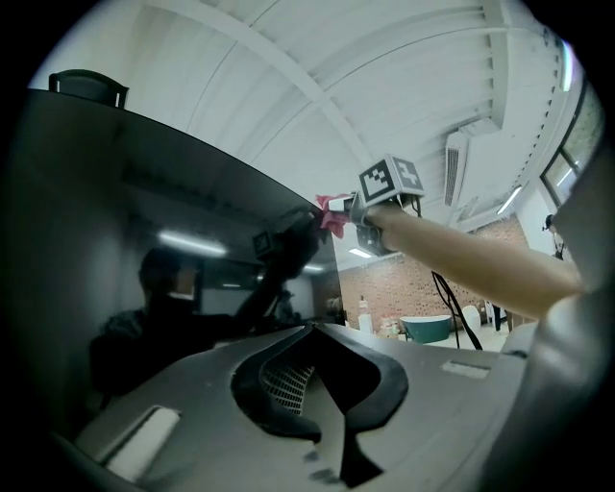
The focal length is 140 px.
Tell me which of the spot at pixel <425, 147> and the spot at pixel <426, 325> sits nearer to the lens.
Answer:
the spot at pixel <425, 147>
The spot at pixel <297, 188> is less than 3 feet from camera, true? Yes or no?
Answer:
no
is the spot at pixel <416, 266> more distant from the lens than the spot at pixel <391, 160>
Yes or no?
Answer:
yes
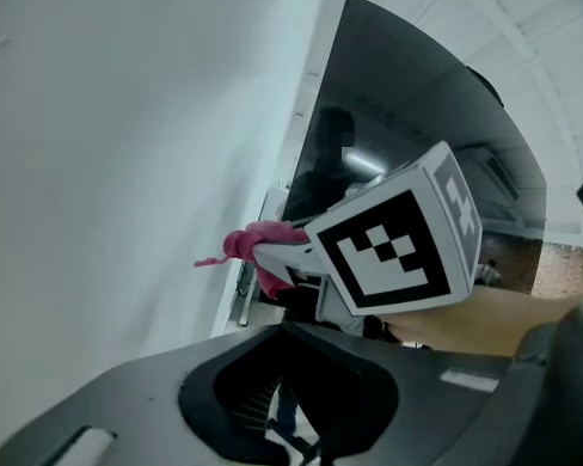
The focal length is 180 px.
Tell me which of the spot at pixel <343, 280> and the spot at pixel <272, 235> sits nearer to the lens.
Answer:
the spot at pixel <343, 280>
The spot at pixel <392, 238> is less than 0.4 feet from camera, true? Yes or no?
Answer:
yes
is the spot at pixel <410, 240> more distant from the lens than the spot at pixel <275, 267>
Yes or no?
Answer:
no
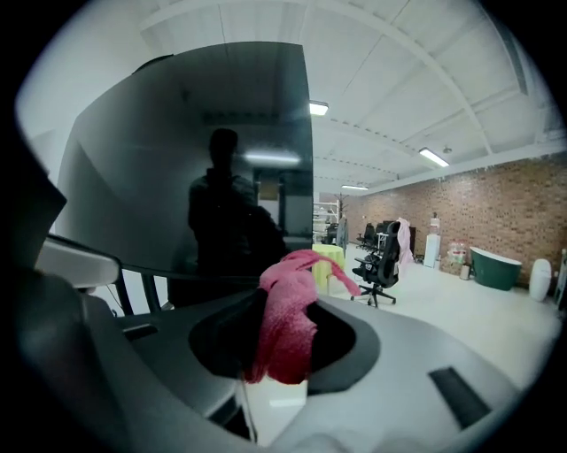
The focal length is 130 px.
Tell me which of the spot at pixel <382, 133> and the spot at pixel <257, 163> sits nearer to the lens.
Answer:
the spot at pixel <257, 163>
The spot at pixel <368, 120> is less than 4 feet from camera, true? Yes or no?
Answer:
no
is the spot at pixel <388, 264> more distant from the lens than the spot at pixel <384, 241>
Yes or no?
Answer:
no
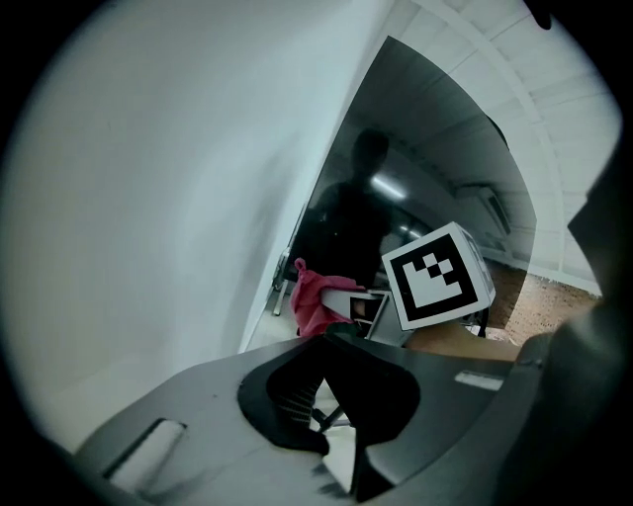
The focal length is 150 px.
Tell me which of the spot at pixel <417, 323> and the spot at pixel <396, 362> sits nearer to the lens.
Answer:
the spot at pixel <396, 362>
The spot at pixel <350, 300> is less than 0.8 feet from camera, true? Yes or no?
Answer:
yes
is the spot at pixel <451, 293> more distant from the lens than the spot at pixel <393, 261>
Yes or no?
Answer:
no
